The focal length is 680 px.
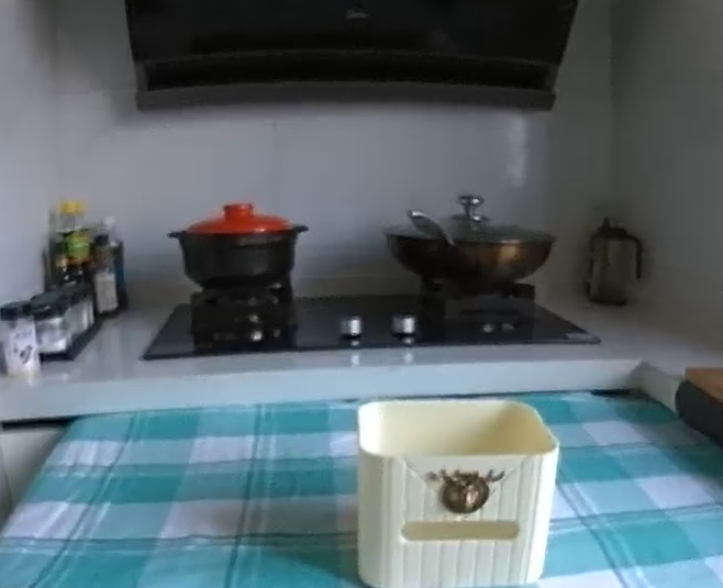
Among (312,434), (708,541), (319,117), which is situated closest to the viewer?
(708,541)

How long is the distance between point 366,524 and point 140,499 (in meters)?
0.299

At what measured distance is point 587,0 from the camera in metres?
1.497

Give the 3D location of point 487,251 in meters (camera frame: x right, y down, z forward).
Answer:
(0.215, -0.078, 1.163)

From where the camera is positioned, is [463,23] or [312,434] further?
[463,23]

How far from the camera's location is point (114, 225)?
145.8 cm

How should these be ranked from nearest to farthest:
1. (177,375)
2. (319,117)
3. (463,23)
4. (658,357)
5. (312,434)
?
(312,434), (177,375), (658,357), (463,23), (319,117)

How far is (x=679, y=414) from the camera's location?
35.15 inches

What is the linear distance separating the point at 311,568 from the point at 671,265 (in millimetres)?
1073

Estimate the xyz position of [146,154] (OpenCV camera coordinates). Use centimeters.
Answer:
(-46.9, -32.7, 144.7)

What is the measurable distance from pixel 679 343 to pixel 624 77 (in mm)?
697

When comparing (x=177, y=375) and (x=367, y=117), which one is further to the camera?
(x=367, y=117)

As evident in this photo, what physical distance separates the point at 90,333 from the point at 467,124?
0.930m

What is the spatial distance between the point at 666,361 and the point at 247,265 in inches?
28.41

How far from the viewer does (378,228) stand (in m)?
1.540

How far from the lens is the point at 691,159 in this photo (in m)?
1.233

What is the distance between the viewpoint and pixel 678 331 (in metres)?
1.233

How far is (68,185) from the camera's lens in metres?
1.428

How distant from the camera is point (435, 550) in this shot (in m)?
0.521

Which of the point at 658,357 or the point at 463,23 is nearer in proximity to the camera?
the point at 658,357

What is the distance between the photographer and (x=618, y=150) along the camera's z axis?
1.530 metres

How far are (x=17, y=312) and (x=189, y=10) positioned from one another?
0.668 metres

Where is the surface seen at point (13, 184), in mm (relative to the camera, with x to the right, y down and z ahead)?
(-627, -230, 1127)
